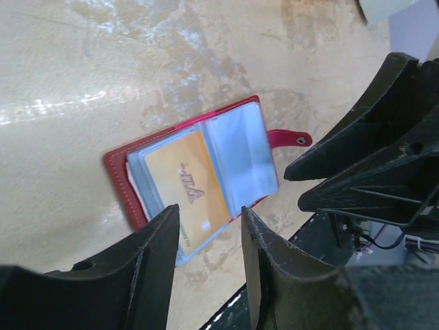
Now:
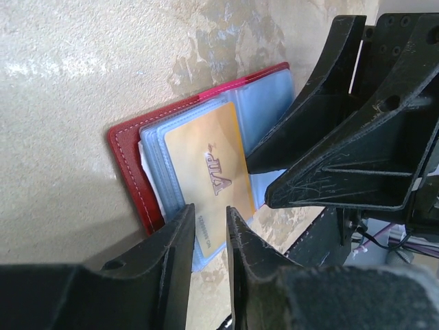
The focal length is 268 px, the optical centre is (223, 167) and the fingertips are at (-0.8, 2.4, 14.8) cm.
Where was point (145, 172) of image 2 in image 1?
[131, 185]
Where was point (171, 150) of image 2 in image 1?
[150, 168]
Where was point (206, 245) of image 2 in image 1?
[185, 245]
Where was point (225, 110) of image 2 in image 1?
[193, 137]
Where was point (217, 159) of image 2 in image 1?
[190, 175]
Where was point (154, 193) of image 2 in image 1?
[140, 201]
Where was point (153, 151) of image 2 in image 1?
[136, 169]
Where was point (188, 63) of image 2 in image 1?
[156, 109]
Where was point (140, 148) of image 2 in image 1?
[127, 167]
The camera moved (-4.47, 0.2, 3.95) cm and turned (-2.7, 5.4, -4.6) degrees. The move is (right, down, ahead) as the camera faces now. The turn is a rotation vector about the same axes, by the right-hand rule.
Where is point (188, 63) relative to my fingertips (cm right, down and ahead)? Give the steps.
Same point in image 1: (156, 109)
Lens distortion: small
With the camera's turn undone = (156, 109) rotated by (2.7, -5.4, 4.6) degrees = (133, 87)
Disparity in x = 133 - 188 = -55 px
Pixels from centre = 133 - 223 = -90 px
Depth = (focal length * move right - pixels from centre * move ahead) / disparity = (268 * (-4.47) - (-90) * 3.95) / (-55) = (-1197.96 - (-355.5)) / (-55) = -842.46 / (-55) = 15.3 cm
Right of the camera = (x - centre x) * depth / focal length = (188 - 223) * 15.3 / 268 = -2.0 cm
Down from the camera = (y - centre y) * depth / focal length = (63 - 167) * 15.3 / 268 = -5.9 cm
Offset = (right, down, depth) - fingertips = (-2.0, -5.9, 15.3) - (-0.8, 2.4, 14.8) = (-1.2, -8.3, 0.5) cm
Is that point where the fingertips would close? no
